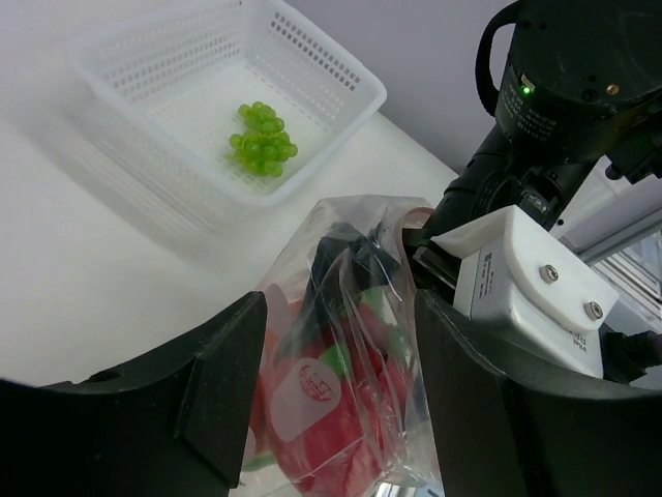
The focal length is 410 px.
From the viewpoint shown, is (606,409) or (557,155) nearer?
(606,409)

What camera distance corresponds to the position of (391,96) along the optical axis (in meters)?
0.773

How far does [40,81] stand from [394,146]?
1.701 feet

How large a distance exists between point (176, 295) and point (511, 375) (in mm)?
397

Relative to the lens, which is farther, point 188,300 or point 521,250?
point 188,300

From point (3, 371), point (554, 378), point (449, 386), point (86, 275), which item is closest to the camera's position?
point (554, 378)

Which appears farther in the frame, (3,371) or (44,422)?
(3,371)

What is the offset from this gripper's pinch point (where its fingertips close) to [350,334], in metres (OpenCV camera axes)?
(0.005, 0.017, 0.023)

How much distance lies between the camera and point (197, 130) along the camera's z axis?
53.4 cm

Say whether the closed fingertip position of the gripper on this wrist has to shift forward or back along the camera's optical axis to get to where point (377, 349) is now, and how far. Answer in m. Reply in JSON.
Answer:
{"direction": "forward", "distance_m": 0.020}

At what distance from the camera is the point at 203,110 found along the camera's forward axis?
55.7cm

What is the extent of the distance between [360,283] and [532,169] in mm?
98

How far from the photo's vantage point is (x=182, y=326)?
15.92 inches

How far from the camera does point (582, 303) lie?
0.395 ft

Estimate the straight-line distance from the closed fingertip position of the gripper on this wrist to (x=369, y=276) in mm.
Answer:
25

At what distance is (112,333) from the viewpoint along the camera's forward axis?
372 mm

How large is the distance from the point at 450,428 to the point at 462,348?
24 millimetres

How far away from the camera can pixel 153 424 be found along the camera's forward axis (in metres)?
0.062

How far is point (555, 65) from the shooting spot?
143 mm

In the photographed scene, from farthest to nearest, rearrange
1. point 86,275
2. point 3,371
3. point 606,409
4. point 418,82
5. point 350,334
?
point 418,82
point 86,275
point 3,371
point 350,334
point 606,409

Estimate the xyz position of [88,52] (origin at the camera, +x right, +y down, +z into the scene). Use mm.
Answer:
(-252, -200, 405)

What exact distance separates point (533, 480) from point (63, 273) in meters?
0.430

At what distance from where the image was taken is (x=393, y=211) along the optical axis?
7.37 inches

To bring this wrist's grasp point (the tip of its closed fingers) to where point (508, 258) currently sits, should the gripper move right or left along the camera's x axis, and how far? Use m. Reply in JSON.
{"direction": "right", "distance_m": 0.050}

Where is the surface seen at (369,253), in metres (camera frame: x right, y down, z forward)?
(0.014, 0.002, 0.172)

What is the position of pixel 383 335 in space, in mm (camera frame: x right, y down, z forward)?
(20, 36, 168)

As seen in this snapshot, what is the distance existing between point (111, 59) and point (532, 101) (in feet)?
1.494
